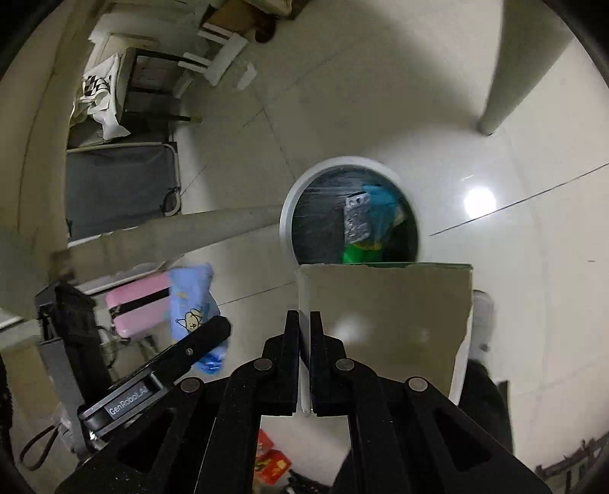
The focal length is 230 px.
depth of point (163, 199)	0.982 metres
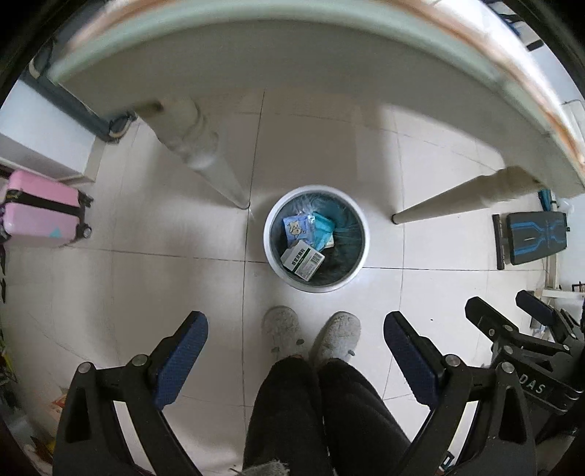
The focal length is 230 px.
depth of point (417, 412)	0.770 metres
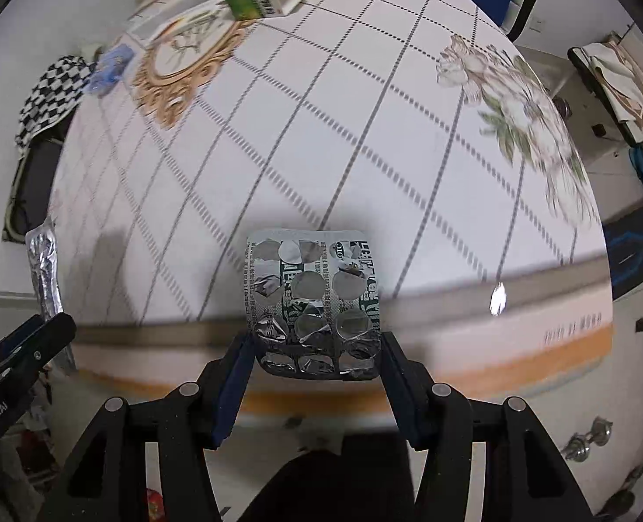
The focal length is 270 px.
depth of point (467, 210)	0.137 metres
